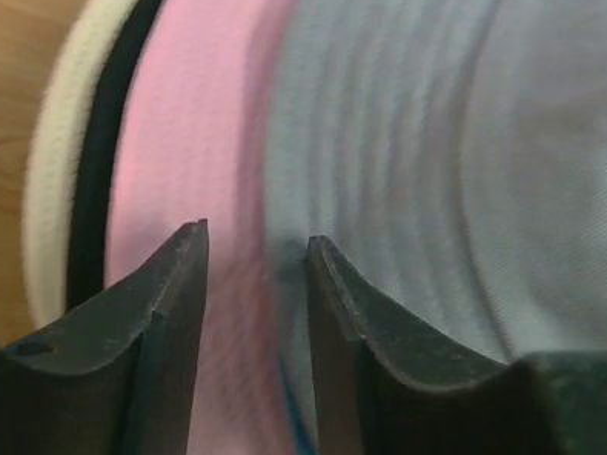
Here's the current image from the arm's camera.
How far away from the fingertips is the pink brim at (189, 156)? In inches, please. Around 1.2in
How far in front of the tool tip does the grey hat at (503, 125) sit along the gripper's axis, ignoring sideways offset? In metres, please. Around 0.019m
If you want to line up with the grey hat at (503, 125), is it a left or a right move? Right
